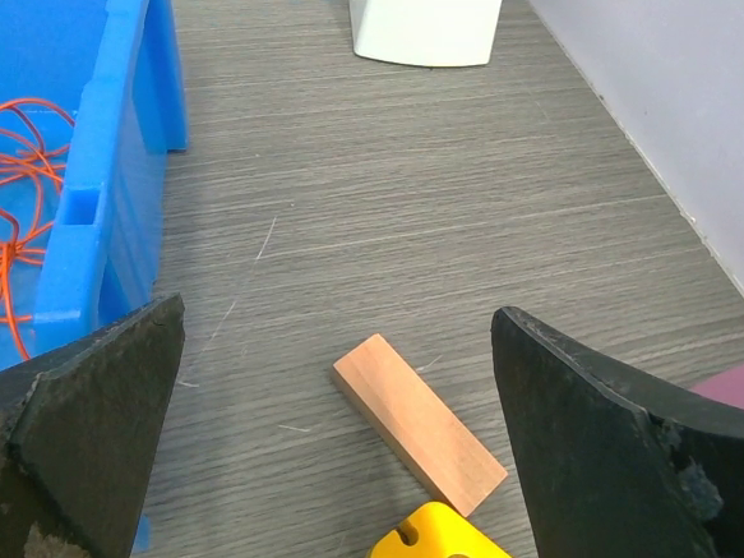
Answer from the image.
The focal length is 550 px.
The block at pixel (452,465) measures 0.027 meters across.
The true length of the block at pixel (452,465), not its pixel size, is 0.074 meters.
The picture puts the yellow toy at a depth of 0.189 meters.
